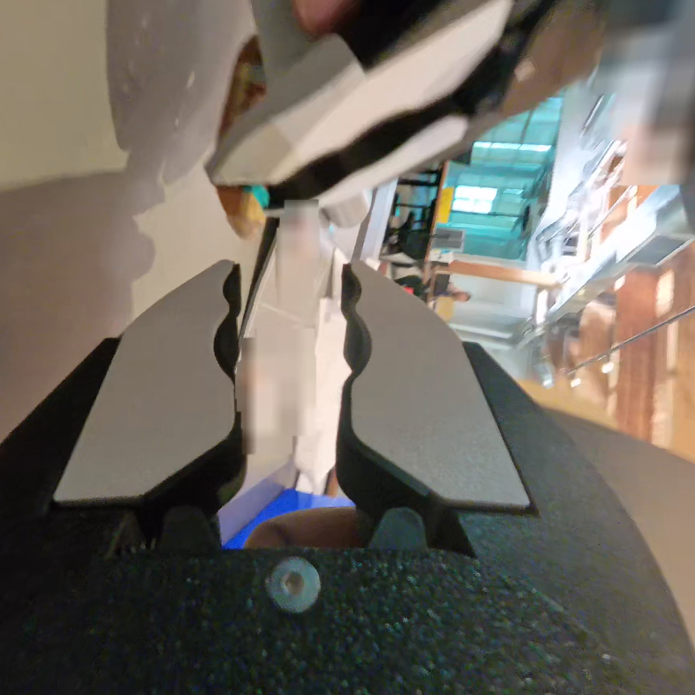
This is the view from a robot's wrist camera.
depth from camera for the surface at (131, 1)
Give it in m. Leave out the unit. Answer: 0.115
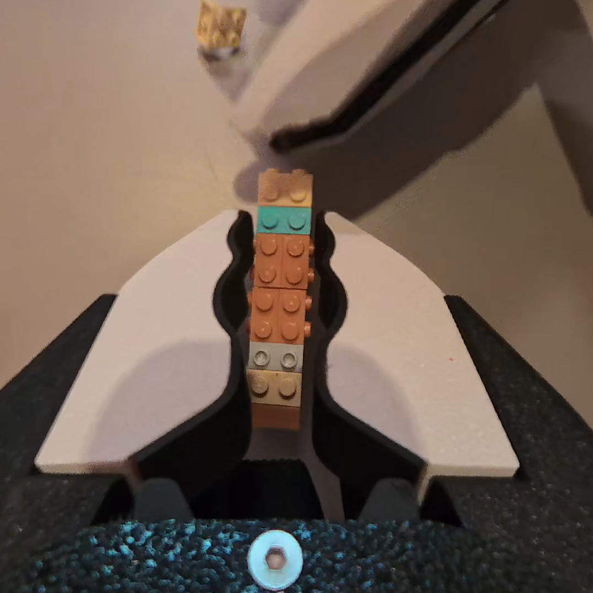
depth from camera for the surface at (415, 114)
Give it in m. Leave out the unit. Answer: 0.187
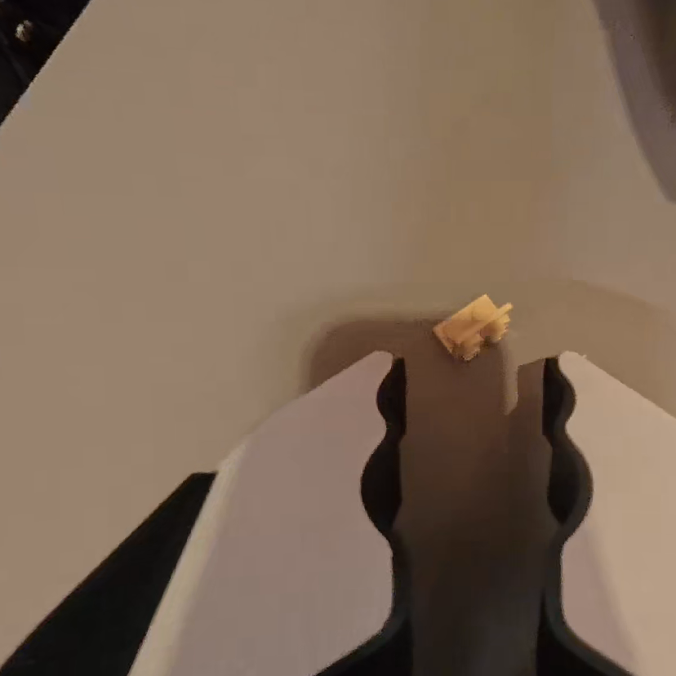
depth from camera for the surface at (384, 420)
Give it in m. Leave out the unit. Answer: 0.104
